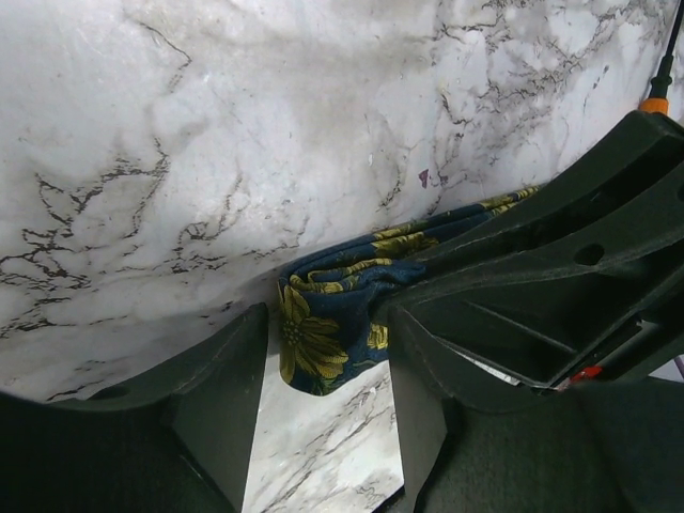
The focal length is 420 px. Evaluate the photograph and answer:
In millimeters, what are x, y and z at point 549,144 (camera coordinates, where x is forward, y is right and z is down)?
(284, 140, -80)

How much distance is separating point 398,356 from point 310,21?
10.6 cm

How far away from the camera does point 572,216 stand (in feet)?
0.522

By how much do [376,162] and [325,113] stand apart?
0.034 meters

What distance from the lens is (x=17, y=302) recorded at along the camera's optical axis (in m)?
0.100

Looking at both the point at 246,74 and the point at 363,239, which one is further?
the point at 363,239

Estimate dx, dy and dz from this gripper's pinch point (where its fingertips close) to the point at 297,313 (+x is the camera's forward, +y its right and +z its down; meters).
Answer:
(-0.004, -0.010, -0.001)

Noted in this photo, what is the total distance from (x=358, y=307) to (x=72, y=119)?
0.100 meters

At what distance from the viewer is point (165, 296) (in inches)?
4.92

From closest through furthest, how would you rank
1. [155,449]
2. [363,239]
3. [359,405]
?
[155,449] → [363,239] → [359,405]

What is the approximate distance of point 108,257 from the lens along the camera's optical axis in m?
0.111

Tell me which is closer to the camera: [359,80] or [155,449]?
[155,449]

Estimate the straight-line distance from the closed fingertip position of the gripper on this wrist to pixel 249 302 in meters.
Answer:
0.028

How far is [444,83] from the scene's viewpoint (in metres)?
0.187

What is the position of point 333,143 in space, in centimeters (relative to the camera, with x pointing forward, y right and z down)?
(15.3, -0.4, -4.3)

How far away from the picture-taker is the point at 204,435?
0.082 m

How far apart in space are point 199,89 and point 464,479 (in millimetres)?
111

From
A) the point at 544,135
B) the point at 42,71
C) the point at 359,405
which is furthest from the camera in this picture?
the point at 544,135

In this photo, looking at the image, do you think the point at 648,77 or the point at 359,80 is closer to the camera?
the point at 359,80

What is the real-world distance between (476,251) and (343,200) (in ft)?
0.187

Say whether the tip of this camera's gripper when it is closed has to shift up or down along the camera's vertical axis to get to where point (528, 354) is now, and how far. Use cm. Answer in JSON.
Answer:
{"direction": "down", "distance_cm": 2.1}

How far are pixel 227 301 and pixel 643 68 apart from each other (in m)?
0.434

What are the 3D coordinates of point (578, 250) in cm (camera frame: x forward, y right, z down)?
(14.2, 7.9, -0.4)

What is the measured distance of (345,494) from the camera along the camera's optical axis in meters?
0.235

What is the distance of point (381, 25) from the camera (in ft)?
0.497

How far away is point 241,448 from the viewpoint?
0.360 feet

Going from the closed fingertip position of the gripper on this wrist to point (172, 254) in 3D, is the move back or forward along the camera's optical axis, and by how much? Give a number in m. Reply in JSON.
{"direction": "back", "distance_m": 0.026}
